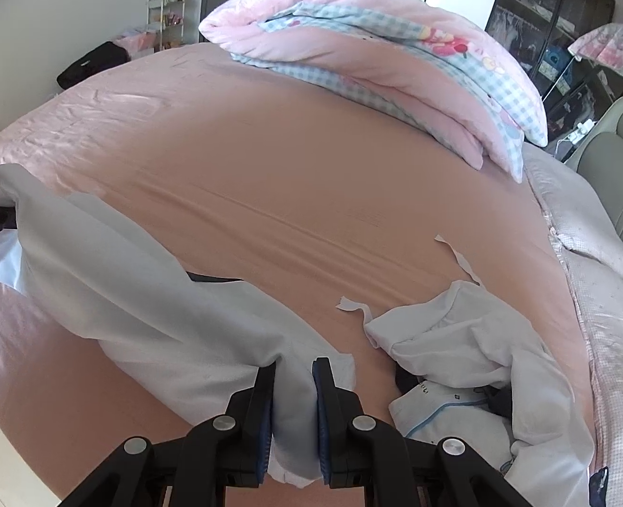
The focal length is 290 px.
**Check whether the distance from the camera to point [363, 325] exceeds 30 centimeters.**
no

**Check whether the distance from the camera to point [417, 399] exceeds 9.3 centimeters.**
yes

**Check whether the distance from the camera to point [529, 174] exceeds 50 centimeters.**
yes

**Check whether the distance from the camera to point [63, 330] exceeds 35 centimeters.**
no

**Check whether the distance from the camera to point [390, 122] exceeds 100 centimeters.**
no

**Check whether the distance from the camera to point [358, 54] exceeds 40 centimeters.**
yes

